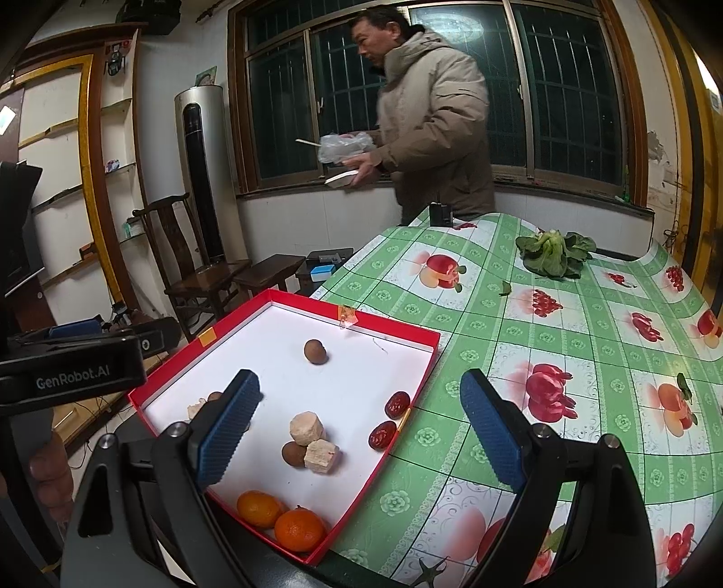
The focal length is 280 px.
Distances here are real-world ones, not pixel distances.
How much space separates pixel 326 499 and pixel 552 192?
4.753 feet

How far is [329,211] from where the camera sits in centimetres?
162.0

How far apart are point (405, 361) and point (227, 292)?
1369 millimetres

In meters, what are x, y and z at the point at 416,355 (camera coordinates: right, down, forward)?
(0.064, 0.063, 0.300)

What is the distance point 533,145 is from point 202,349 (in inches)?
59.31

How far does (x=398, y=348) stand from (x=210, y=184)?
167.8 cm

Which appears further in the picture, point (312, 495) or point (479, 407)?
point (312, 495)

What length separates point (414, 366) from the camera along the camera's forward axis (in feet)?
0.935

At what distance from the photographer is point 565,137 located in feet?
3.270

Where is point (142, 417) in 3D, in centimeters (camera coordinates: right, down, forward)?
(-21.6, 11.9, 19.6)

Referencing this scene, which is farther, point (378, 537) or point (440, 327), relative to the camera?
point (440, 327)

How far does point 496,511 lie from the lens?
0.137m

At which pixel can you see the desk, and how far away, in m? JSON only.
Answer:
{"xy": [565, 344], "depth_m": 0.278}

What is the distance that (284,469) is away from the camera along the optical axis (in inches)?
7.26

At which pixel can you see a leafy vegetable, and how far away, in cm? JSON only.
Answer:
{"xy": [554, 253], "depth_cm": 44.2}

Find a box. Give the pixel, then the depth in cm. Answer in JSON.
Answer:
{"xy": [398, 333], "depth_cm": 31.8}

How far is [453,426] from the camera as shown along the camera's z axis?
0.215 m

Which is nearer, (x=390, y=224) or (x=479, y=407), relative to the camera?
(x=479, y=407)

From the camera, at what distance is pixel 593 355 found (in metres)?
0.250

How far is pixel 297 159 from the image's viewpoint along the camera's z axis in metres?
1.693
